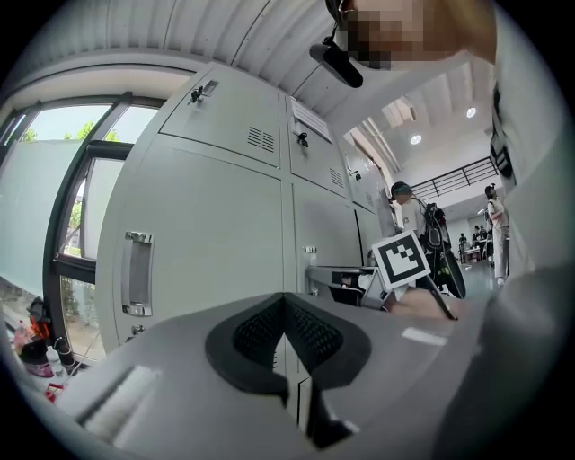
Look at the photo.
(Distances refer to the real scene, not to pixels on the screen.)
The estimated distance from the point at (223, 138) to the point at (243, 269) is 0.253 m.
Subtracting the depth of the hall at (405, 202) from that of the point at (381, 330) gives -0.980 m.
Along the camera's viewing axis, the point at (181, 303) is 0.139 m out.
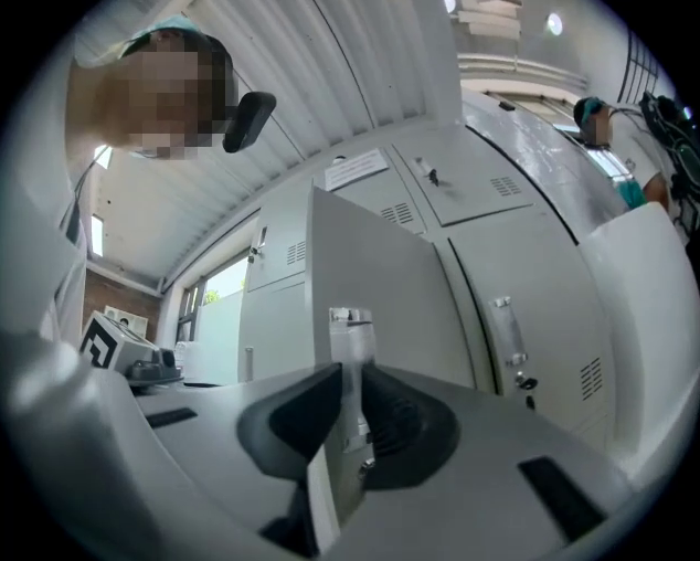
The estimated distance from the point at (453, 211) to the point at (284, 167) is 1.803 m.
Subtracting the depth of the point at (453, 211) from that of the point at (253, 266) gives 0.222 m.
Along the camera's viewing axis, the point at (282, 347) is 0.371 m out.
